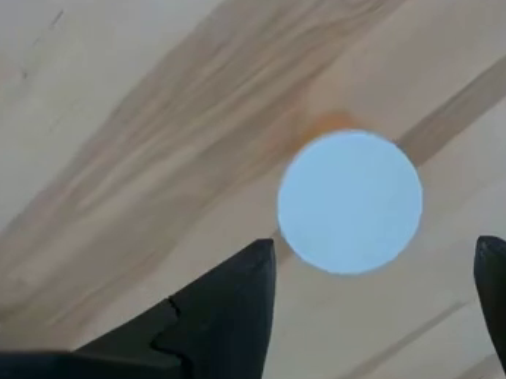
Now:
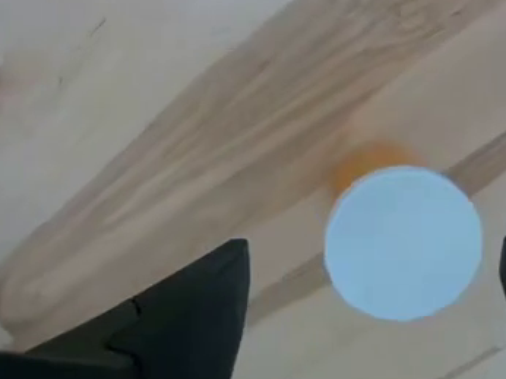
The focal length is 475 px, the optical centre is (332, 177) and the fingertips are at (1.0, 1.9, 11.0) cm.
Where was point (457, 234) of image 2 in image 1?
[396, 192]
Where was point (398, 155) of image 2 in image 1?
[353, 126]
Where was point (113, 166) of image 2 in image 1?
[82, 153]
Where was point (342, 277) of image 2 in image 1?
[295, 234]
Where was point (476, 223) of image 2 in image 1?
[412, 181]
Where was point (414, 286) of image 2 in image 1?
[362, 240]
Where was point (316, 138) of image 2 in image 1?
[276, 113]
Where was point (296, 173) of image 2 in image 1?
[259, 147]
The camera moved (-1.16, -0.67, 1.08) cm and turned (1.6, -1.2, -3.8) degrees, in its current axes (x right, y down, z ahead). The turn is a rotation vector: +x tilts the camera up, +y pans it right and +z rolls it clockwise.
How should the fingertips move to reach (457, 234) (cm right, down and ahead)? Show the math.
Same point in image 1: (396, 192)
Lens distortion: small
Without the rotation = (396, 192) rotated by (-1.6, 1.2, 3.8) degrees = (405, 210)
Disparity in x = 405 - 457 = -52 px
Pixels from centre = 405 - 332 = 73 px
Depth = (focal length * move right - pixels from centre * move ahead) / disparity = (475 * (-1.16) - 73 * 1.08) / (-52) = (-551 - 78.84) / (-52) = -629.84 / (-52) = 12.1 cm
Right of the camera = (x - centre x) * depth / focal length = (457 - 332) * 12.1 / 475 = 3.2 cm
Down from the camera = (y - centre y) * depth / focal length = (234 - 177) * 12.1 / 475 = 1.5 cm
From the fingertips = (right, down, depth) - fingertips = (3.2, 1.5, 12.1) - (1.0, 1.9, 11.0) = (2.2, -0.4, 1.1) cm
Is that point where the fingertips would close? maybe
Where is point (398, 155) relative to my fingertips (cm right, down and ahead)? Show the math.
Same point in image 1: (353, 126)
Lens distortion: small
Without the rotation = (353, 126) rotated by (-1.6, 1.2, 3.8) degrees = (366, 141)
Disparity in x = 366 - 398 = -32 px
Pixels from centre = 366 - 332 = 34 px
Depth = (focal length * move right - pixels from centre * move ahead) / disparity = (475 * (-1.16) - 34 * 1.08) / (-32) = (-551 - 36.72) / (-32) = -587.72 / (-32) = 18.4 cm
Right of the camera = (x - centre x) * depth / focal length = (398 - 332) * 18.4 / 475 = 2.6 cm
Down from the camera = (y - centre y) * depth / focal length = (155 - 177) * 18.4 / 475 = -0.9 cm
From the fingertips = (right, down, depth) - fingertips = (2.6, -0.9, 18.4) - (1.0, 1.9, 11.0) = (1.6, -2.8, 7.4) cm
Is that point where the fingertips would close? no
